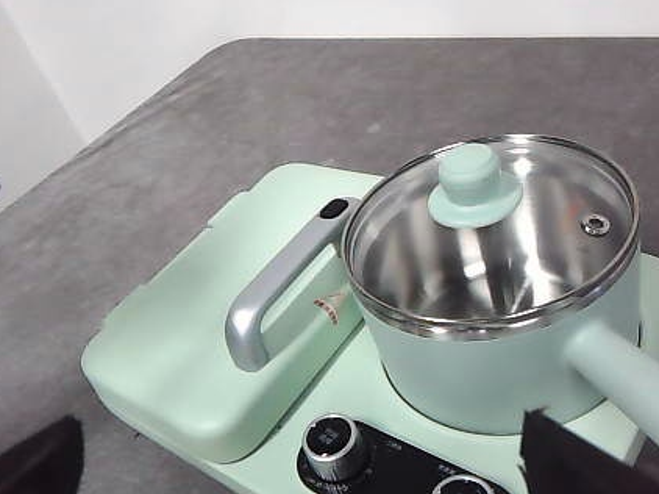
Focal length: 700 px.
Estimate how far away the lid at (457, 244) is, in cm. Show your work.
Physical span ~ 15.3 cm
Edges: (349, 271), (636, 201)
Apparent span = sqrt((636 - 349)**2 + (271 - 201)**2) = 295 px
Depth = focal length * physical span / apparent span = 700 * 15.3 / 295 = 36.3 cm
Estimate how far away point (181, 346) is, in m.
0.475
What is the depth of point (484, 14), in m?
0.834
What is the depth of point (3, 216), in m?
0.908
